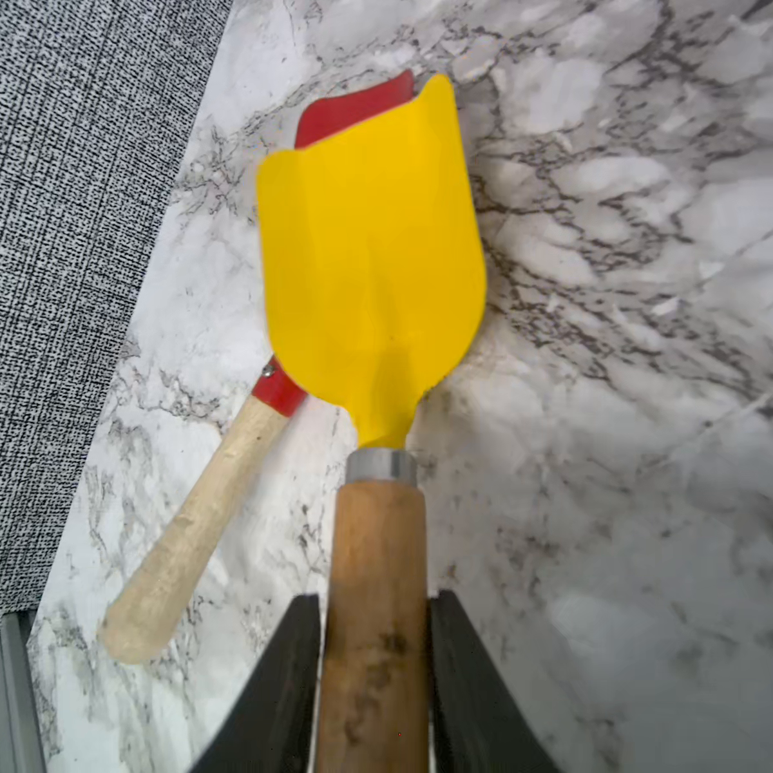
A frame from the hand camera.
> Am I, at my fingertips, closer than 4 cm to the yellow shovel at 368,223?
no
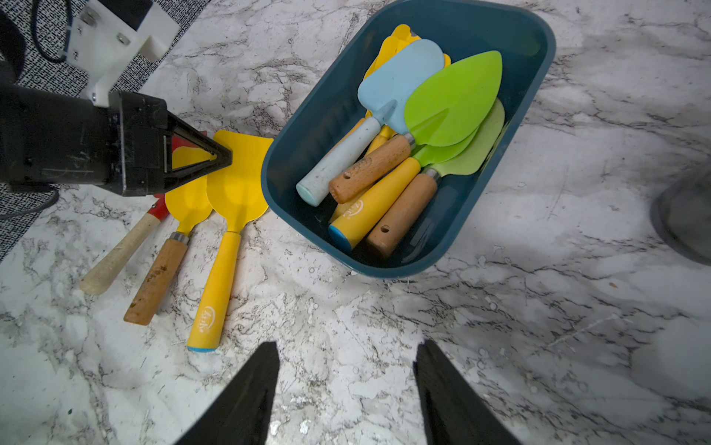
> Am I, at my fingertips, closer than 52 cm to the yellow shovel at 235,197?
yes
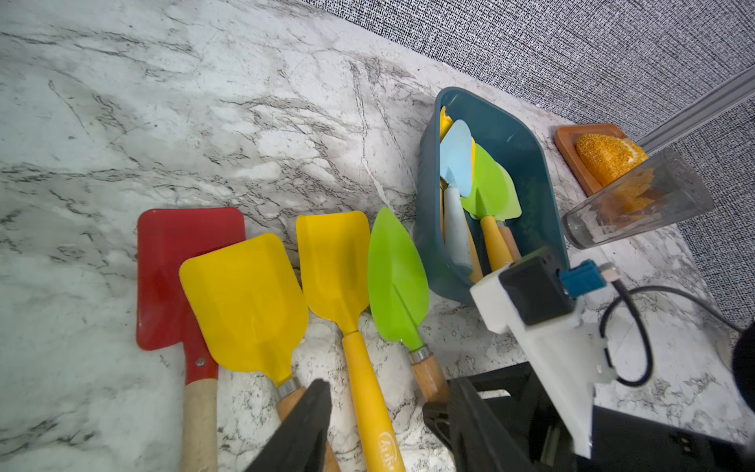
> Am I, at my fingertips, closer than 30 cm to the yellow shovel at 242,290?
yes
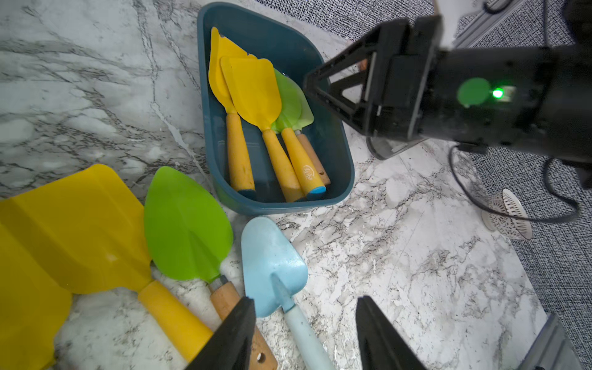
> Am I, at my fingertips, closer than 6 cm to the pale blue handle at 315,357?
no
